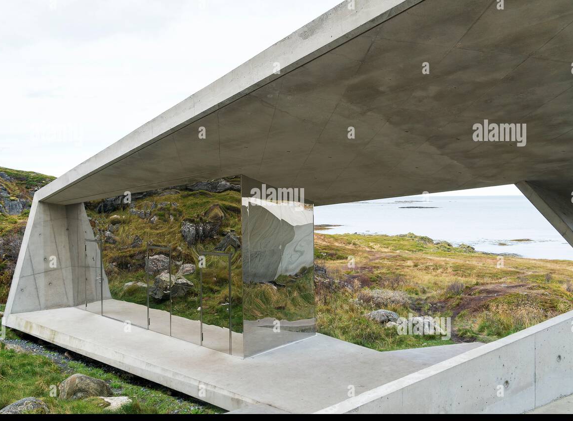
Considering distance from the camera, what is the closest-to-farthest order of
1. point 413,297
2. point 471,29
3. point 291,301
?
point 471,29, point 291,301, point 413,297

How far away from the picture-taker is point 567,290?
21.8 meters

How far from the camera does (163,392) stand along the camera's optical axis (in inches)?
302

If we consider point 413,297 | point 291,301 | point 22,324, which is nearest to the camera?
point 291,301

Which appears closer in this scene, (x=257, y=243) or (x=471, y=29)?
(x=471, y=29)

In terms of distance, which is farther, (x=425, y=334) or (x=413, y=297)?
(x=413, y=297)

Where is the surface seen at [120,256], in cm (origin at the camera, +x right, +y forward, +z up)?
(-484, 1178, -134)

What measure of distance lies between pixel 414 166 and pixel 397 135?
1.44m

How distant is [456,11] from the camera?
3.22 m

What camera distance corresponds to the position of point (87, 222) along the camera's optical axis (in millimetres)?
13141

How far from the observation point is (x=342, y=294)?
19453 mm

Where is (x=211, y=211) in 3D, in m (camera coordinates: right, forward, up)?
(-1.65, 8.98, -0.02)

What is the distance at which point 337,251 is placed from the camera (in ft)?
107

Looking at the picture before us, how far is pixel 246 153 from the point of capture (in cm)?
692

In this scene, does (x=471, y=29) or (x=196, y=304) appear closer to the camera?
(x=471, y=29)

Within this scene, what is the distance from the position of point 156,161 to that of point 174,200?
6.75 feet

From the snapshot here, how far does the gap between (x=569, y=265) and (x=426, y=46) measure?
98.1 ft

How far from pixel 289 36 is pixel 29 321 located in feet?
38.1

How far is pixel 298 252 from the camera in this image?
1020 centimetres

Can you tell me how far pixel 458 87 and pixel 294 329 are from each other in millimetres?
7147

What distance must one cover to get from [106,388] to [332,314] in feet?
34.9

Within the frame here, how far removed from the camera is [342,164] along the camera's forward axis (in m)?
7.11

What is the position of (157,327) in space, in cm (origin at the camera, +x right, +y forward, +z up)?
(-335, 1048, -305)
